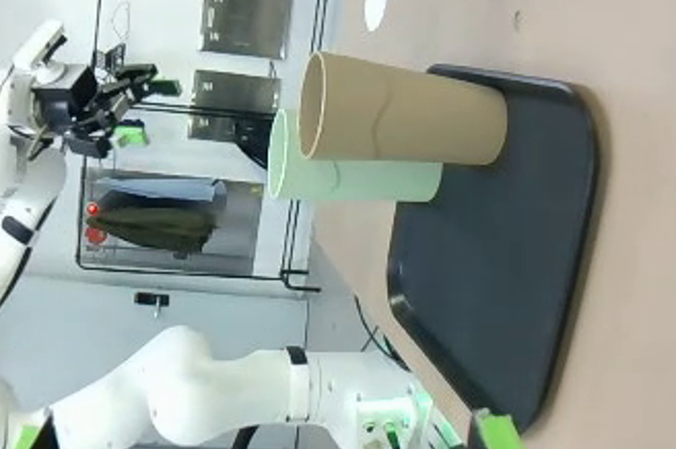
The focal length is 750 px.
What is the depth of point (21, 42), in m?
4.114
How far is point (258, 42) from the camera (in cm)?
424.6
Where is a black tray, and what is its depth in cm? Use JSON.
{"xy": [485, 260], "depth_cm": 60.0}
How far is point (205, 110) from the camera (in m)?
4.296
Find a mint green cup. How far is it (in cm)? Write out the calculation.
Position in the image: (297, 178)
Opposite edges: (269, 151), (437, 185)
Size in the image = sqrt((437 - 269)^2 + (185 - 151)^2) = 171 px
Real size: about 16.8 cm
Depth = focal length * real size / size in the image = 750 * 16.8 / 171 = 73.7 cm
